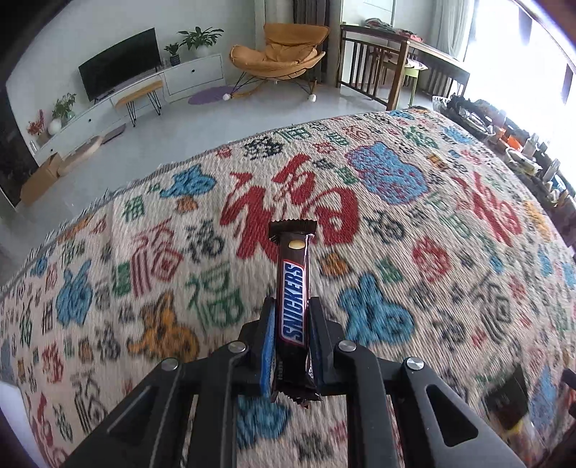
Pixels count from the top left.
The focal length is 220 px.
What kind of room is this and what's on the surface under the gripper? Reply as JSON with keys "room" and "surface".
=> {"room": "living area", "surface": "cloth with a colourful printed pattern"}
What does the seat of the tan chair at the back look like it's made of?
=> It looks like leather or something leather-like.
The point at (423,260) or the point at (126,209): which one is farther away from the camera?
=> point at (126,209)
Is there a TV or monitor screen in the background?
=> Yes, there's a dark screen at the back left.
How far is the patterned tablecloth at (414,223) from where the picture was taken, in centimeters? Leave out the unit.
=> 17.3
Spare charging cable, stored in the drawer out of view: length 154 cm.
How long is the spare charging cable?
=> The spare charging cable is 154 cm long.
